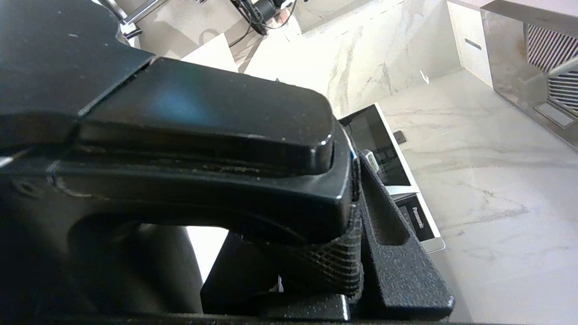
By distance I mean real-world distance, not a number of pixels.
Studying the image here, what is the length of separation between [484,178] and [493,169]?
0.047 metres

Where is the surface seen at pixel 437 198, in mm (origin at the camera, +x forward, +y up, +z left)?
(931, -111, -475)

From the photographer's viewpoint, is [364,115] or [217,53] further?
[364,115]

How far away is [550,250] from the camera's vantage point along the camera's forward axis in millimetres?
680

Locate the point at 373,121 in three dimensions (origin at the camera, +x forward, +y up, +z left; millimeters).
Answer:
(745, 110, -214)

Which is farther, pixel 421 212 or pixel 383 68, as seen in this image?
pixel 383 68

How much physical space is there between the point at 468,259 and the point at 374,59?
42.38 inches

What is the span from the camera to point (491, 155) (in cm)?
95.1

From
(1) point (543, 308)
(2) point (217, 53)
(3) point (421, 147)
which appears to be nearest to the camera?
(2) point (217, 53)

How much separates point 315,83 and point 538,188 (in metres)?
1.078

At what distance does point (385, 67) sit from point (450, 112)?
455 millimetres

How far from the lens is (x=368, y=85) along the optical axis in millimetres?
1564

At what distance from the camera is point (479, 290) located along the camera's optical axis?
0.695 m

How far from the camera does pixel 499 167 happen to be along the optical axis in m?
0.903

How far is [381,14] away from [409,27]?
0.500ft

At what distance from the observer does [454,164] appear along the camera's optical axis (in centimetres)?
99.7

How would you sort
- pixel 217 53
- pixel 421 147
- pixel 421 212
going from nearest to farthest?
pixel 217 53
pixel 421 212
pixel 421 147

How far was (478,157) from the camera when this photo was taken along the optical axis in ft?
3.175

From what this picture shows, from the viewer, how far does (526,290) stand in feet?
2.132

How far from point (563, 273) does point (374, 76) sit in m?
1.157

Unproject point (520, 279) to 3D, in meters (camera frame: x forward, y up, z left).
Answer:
(0.669, -0.269, -0.540)

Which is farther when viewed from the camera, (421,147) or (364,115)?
(421,147)

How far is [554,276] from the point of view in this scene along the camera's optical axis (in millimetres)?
643
